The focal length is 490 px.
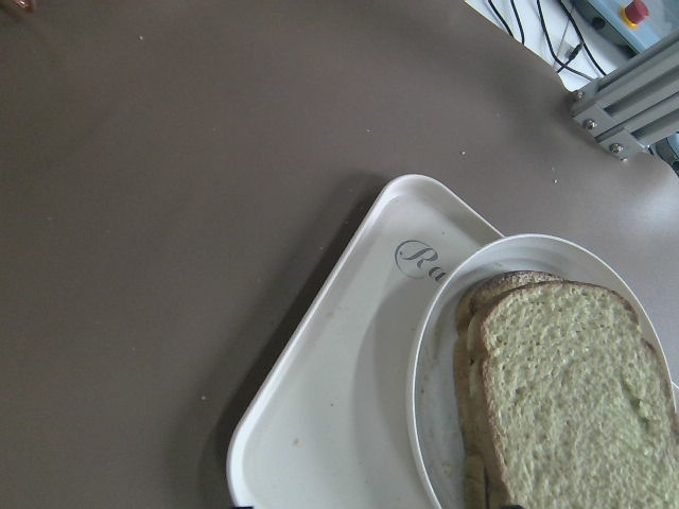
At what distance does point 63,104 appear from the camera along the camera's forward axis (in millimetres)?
240

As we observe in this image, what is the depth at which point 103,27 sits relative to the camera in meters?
0.26

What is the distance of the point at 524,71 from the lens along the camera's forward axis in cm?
40.2

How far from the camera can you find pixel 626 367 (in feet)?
0.90

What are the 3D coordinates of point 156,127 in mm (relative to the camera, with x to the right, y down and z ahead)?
(-96, -68, 258)

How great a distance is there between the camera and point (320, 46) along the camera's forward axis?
32.0 cm

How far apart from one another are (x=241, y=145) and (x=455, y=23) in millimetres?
217

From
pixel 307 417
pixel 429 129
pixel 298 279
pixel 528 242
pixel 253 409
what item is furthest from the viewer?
pixel 429 129

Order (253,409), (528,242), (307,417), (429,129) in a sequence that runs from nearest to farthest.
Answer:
(253,409) → (307,417) → (528,242) → (429,129)

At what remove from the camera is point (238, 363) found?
24.3 cm

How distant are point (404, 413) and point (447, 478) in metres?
0.04

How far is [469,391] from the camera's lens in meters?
0.26

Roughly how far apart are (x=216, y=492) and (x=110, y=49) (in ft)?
0.75

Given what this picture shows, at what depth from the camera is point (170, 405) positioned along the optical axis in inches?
8.86

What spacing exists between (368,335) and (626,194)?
28.6cm

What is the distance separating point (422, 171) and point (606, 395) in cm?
17.1

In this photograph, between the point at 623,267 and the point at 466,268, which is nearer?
the point at 466,268

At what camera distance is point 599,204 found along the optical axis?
40.0cm

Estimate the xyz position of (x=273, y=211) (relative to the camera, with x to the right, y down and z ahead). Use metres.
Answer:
(-0.037, -0.025, 0.274)

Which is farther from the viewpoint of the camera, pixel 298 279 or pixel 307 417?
pixel 298 279

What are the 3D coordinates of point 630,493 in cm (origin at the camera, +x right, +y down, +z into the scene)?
(15.0, 12.2, 25.3)

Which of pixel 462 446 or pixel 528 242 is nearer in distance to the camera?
pixel 462 446

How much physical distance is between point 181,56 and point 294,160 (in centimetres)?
8.4
